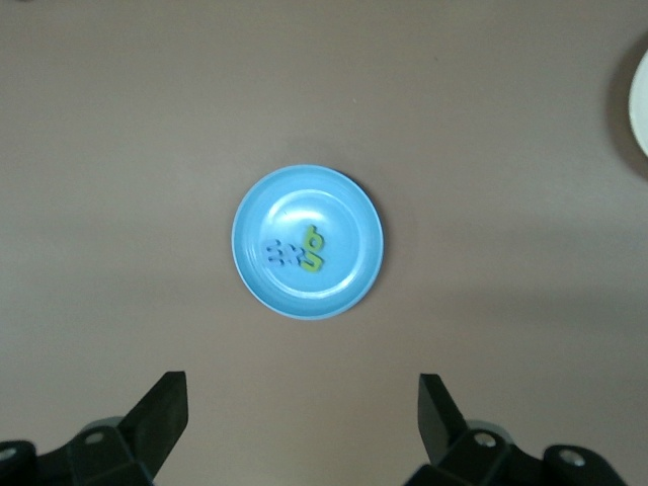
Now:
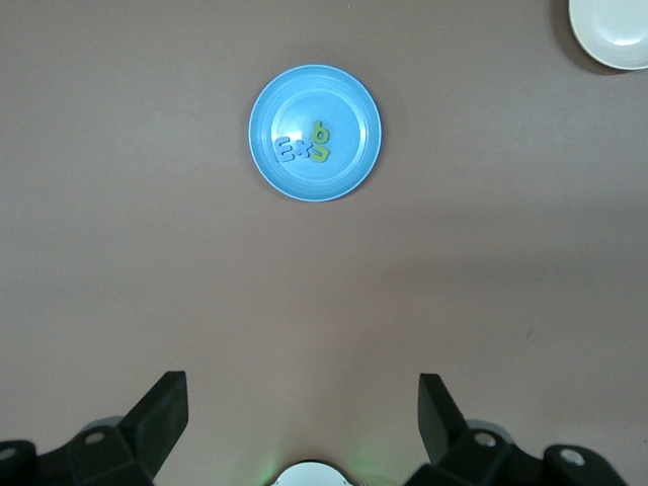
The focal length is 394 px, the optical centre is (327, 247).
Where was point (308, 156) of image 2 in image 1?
[298, 264]
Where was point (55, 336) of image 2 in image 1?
[22, 425]
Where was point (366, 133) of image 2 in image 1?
[366, 243]
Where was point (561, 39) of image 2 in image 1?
[620, 147]
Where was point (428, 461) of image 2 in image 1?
on the gripper
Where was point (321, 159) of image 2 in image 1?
[313, 269]
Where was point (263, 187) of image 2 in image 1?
[248, 293]
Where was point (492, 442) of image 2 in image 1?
on the gripper
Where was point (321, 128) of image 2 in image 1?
[315, 234]
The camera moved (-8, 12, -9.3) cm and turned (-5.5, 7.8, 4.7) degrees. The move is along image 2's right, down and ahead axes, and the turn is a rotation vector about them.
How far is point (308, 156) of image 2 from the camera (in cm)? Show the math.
Same point in image 1: (298, 264)
Lens distortion: small
Without the rotation = (298, 264) rotated by (5.5, -7.8, -4.7) degrees = (243, 231)
Shift in y = 231 - 156 = 75 px
Pixels from centre = 231 - 247 = -16 px
Depth = (focal length · move down - pixels from centre · move ahead) / shift = (394 · 12 - (-16) · (-9.3)) / 75 = (4728 - 148.8) / 75 = 4579.2 / 75 = 61.1 cm
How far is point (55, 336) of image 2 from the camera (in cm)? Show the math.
Same point in image 1: (22, 425)
Lens distortion: small
Without the rotation = (22, 425) rotated by (5.5, -7.8, -4.7) degrees = (-41, 428)
Shift in x = -41 - 55 = -96 px
Pixels from centre = -41 - 327 = -368 px
Depth = (focal length · move right - pixels from centre · move ahead) / shift = (394 · (-8) - (-368) · (-9.3)) / (-96) = (-3152 - 3422.4) / (-96) = -6574.4 / (-96) = 68.5 cm
